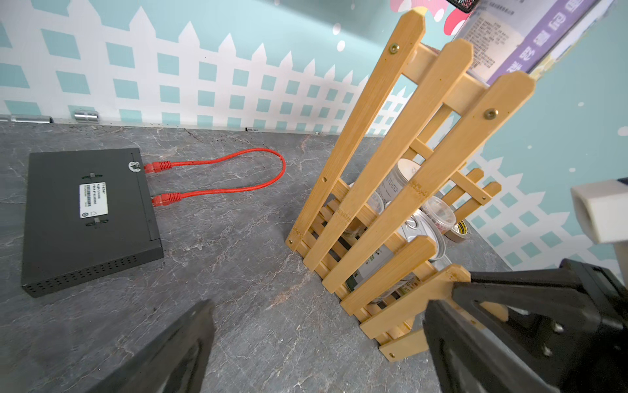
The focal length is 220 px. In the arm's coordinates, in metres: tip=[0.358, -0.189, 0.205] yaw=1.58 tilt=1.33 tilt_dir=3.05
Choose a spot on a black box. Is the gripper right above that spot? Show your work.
Black box: at (88, 238)
Where the gripper would land: (245, 391)
Gap right in the picture ≈ -0.186 m
Gap up in the picture ≈ 0.099 m
Picture right, in the arm's axes = (cos(yaw), sin(yaw)) = (cos(1.58), sin(1.58)) = (-0.009, 1.000)
Picture up, in the arm's axes = (-sin(yaw), cos(yaw)) = (-1.000, -0.009)
Move = gap right × picture right + gap up × picture up = -0.186 × (-0.009, 1.000) + 0.099 × (-1.000, -0.009) = (-0.097, -0.187) m
Goal = tip + move = (0.358, -0.189) + (-0.097, -0.187) = (0.261, -0.376) m
Distance to move = √((-0.097)² + (-0.187)²) = 0.211 m
Lined up (within 0.02 m)? 0.211 ≥ 0.02, so no
